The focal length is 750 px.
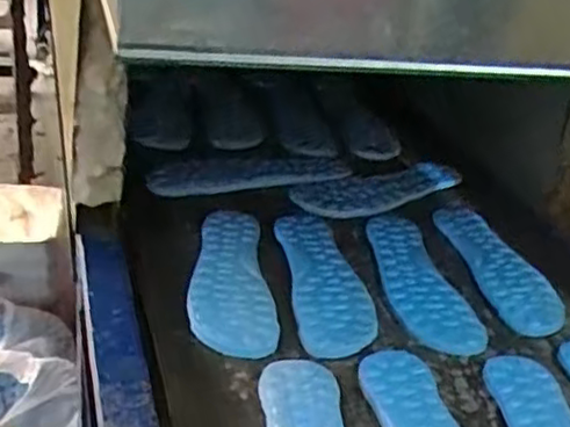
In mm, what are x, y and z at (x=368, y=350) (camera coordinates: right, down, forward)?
(74, 121, 660)

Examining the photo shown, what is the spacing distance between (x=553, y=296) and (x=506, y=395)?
0.176 metres

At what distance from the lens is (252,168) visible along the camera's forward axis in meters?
0.935

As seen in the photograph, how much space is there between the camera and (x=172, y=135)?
3.208ft

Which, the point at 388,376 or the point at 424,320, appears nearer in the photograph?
the point at 388,376

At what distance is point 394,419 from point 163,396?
181 mm

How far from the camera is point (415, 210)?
0.925 meters

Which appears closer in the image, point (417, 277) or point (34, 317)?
point (417, 277)

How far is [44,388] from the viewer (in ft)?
3.231

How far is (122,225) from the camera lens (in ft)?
2.665

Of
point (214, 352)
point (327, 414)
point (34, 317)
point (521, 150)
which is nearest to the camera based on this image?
point (327, 414)

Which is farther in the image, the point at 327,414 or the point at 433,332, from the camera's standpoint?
the point at 433,332

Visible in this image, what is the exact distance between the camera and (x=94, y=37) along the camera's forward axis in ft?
2.363

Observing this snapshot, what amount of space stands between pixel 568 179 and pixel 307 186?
0.339 meters

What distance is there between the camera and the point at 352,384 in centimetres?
62.0

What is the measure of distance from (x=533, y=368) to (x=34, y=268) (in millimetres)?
1021

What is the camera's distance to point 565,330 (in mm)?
728

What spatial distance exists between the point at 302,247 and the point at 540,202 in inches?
14.88

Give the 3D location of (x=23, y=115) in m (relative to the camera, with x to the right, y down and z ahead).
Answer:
(-0.677, -0.255, 1.983)

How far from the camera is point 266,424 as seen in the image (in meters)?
0.562

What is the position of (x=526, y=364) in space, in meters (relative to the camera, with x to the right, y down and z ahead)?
(0.218, 0.137, 0.670)

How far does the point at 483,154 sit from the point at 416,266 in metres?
0.265

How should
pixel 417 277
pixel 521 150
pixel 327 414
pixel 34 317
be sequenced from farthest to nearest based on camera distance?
pixel 34 317 → pixel 521 150 → pixel 417 277 → pixel 327 414
